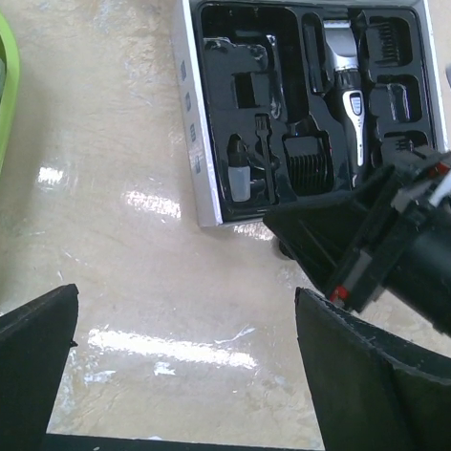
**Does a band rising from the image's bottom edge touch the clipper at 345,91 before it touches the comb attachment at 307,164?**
No.

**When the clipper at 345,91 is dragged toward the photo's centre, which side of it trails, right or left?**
Right.

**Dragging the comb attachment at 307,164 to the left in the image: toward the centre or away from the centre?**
Toward the centre.

